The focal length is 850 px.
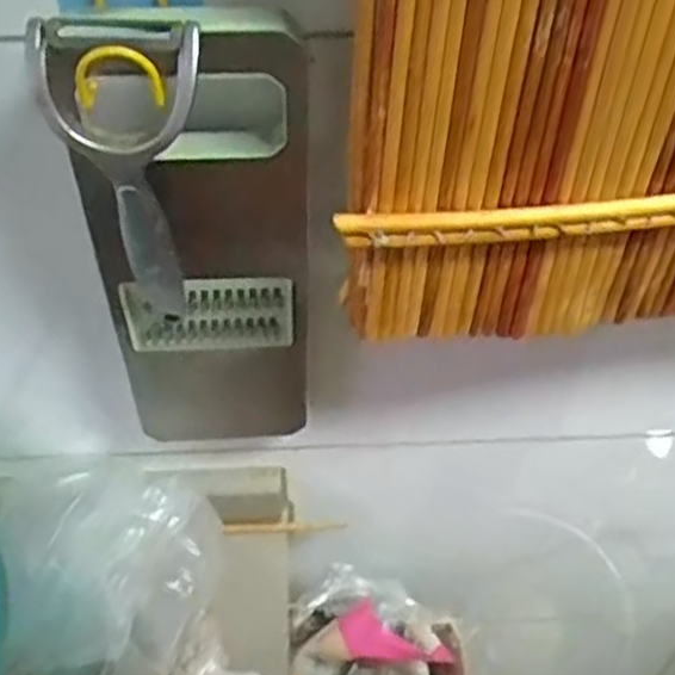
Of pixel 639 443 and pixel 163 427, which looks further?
pixel 639 443

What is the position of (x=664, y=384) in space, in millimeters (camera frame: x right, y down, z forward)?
(209, 30, 542)

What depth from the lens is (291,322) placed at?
1.459 feet

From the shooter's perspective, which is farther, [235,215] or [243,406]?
[243,406]

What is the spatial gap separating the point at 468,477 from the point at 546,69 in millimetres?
413

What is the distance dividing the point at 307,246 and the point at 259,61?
0.318 ft

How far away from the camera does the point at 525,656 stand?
1138mm

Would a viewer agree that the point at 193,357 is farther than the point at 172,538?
No

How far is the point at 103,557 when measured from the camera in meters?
0.491

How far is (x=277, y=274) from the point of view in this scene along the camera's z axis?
1.367 feet

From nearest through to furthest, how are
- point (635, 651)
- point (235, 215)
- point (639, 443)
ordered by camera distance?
point (235, 215) → point (639, 443) → point (635, 651)

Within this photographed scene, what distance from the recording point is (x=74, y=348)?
1.606 feet

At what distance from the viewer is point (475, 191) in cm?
32.9

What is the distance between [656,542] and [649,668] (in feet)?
1.254

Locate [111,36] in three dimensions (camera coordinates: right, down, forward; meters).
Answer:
(-0.081, -0.108, 0.306)

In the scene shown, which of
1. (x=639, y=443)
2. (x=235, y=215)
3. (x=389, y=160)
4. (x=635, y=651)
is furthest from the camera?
(x=635, y=651)

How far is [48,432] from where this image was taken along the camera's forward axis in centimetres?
54.5

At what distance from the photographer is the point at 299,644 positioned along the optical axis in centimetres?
62.7

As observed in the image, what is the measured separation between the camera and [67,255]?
43.9 cm

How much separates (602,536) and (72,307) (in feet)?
1.616

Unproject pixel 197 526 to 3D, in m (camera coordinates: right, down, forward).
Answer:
(-0.088, 0.119, 0.540)

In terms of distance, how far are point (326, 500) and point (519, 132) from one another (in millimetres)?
444

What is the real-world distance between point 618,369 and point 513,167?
24.0 cm
